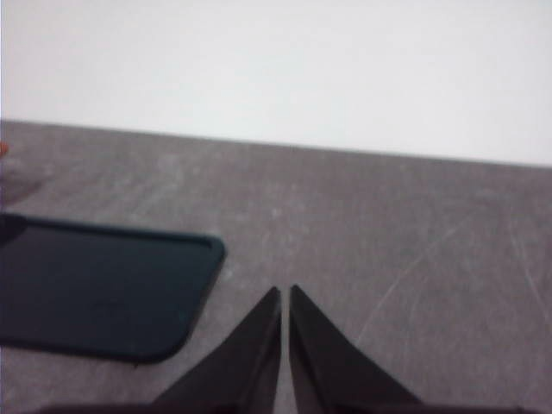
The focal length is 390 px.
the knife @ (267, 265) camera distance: no knife in view
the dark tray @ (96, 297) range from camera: 32 centimetres
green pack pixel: no green pack visible
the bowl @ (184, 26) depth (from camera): no bowl in view
